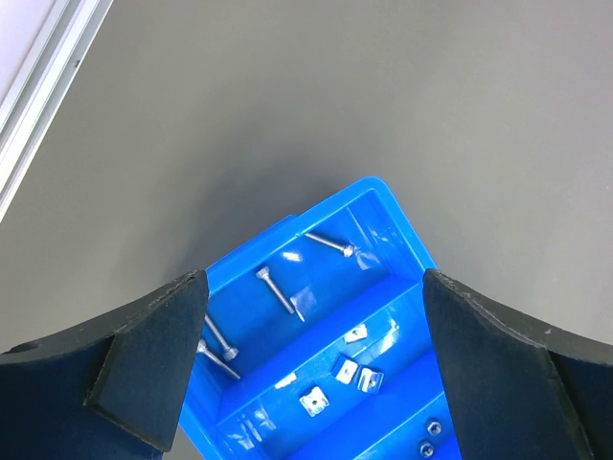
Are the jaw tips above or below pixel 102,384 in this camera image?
above

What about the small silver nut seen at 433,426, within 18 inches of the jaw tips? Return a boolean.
true

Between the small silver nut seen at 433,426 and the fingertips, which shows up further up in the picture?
the fingertips

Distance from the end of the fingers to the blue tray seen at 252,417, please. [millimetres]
226 millimetres

